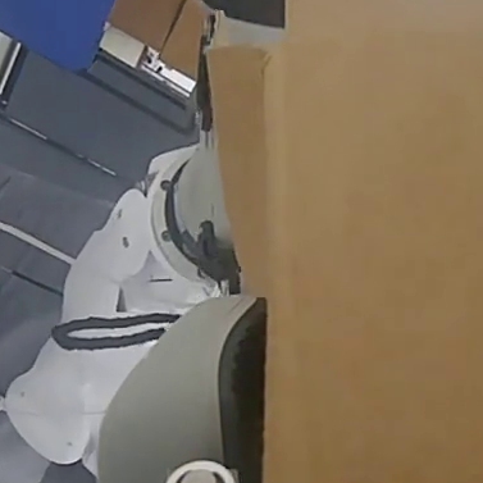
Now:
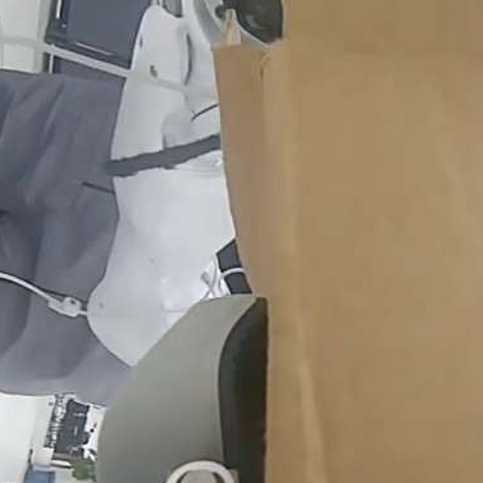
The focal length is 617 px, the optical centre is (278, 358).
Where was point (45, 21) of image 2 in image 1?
out of view
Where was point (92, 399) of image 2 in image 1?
out of view
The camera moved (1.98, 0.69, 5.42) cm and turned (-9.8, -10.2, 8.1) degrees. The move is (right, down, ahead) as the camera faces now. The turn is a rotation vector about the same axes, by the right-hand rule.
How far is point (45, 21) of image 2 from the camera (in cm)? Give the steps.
Match in image 1: out of view, so can't triangulate
Estimated depth ~ 397.2 cm
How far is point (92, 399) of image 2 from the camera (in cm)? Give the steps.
Match in image 1: out of view, so can't triangulate
Estimated depth ~ 79.8 cm
